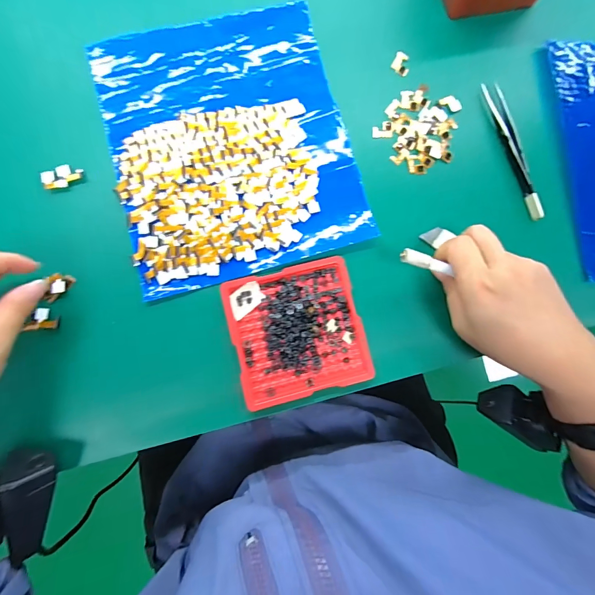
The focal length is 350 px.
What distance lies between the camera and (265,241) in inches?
11.11

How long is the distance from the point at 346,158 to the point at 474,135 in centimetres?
11.6

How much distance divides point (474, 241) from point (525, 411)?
0.142m

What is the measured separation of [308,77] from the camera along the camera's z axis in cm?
30.4

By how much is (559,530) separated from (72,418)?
34.6cm

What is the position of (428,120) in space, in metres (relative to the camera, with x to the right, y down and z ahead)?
(0.114, -0.155, 0.301)

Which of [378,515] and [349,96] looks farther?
[349,96]

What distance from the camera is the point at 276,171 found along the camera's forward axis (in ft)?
0.951

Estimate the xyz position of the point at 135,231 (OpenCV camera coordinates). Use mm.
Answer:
(-132, -53, 280)

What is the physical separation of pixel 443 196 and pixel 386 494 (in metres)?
0.248

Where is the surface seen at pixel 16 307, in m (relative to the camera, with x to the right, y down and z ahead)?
(-0.184, 0.007, 0.226)

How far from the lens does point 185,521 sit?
0.330 metres

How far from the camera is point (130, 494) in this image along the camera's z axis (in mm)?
512

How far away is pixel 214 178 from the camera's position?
0.288 metres

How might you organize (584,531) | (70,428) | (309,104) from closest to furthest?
(584,531)
(70,428)
(309,104)

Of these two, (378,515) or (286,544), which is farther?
(378,515)

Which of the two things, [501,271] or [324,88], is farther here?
[324,88]

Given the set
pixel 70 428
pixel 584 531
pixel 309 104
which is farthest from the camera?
pixel 309 104

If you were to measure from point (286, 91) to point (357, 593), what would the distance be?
1.189ft

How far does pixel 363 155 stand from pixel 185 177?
0.152 m

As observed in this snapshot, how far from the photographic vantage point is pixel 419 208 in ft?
0.975

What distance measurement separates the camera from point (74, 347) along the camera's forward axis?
0.268 meters

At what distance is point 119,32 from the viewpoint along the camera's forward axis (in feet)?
0.999
